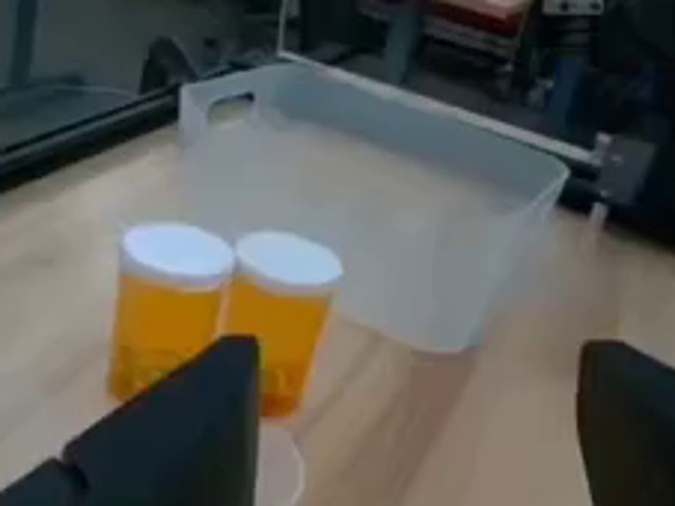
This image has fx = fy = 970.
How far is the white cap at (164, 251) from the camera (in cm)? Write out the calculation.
Physical span: about 4.4 cm
Edge pixels: (122, 239), (231, 270)
Span in pixels = sqrt((231 - 122)^2 + (270 - 239)^2) = 113 px
Depth = focal length * physical span / span in pixels = 970 * 4.4 / 113 = 37.8 cm
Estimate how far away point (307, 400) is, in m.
0.424
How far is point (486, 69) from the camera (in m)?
3.824
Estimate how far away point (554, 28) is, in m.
0.594
